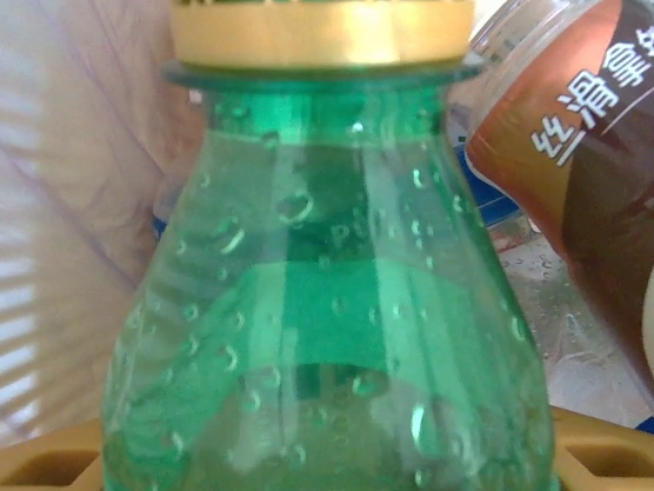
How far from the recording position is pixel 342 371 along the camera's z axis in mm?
53

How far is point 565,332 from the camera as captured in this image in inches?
10.60

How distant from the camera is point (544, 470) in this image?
6.0 centimetres

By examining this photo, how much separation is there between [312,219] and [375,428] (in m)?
0.03

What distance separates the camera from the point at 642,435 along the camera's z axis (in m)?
0.07

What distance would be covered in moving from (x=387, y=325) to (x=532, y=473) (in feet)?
0.09

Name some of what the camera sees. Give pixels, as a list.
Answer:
- clear plastic bottle (607, 168)

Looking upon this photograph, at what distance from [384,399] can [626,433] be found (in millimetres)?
46

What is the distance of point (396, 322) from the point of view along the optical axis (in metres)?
0.06

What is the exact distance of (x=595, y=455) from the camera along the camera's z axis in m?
0.07

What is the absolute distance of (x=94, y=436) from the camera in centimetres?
7.3

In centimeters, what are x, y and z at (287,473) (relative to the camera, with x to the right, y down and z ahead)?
(-0.4, 2.5, 5.1)

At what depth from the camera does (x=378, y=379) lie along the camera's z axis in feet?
0.17

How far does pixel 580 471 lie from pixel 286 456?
4.1 cm

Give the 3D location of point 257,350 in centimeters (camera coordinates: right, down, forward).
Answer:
(-0.8, 1.2, 5.4)
